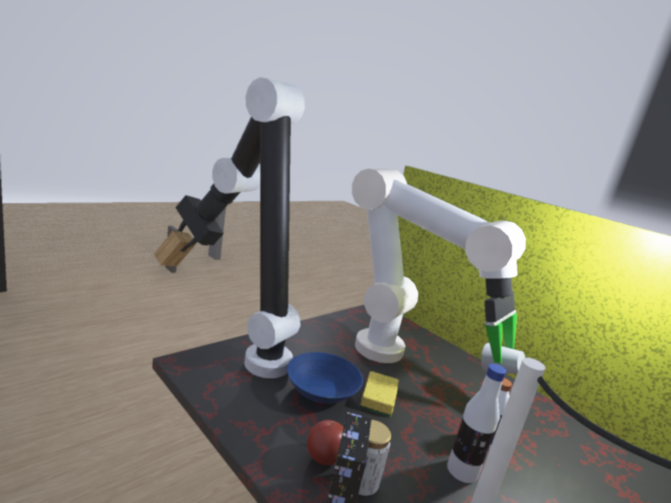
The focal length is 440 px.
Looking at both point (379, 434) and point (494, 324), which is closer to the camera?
point (379, 434)

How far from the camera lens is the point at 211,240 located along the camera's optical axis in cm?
111.7

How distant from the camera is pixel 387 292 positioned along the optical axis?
1117mm

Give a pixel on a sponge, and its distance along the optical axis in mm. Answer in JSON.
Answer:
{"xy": [379, 394], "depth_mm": 978}

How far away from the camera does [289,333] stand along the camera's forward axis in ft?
3.335

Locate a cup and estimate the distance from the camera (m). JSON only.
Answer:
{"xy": [507, 359], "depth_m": 0.994}

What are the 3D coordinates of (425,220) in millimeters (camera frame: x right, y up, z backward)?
(217, 76, -1051)

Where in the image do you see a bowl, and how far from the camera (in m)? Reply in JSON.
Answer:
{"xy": [325, 376], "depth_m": 1.049}

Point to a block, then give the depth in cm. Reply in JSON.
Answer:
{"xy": [174, 249], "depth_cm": 113.0}

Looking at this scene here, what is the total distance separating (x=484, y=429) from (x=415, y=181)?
819 mm

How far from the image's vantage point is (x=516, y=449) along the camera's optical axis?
0.933 metres

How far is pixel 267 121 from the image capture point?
2.925 feet

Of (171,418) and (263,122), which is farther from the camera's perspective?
(171,418)

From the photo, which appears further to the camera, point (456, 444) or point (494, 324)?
point (494, 324)

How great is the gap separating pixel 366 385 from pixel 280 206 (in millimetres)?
451

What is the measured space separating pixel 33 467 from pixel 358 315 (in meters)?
1.252

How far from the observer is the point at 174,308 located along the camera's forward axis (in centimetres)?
276.1

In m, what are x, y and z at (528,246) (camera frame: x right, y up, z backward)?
(0.513, 0.014, -1.157)

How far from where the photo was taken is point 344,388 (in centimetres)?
101.3

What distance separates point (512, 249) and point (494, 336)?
20.3 centimetres

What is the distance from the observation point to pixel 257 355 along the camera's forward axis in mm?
1031
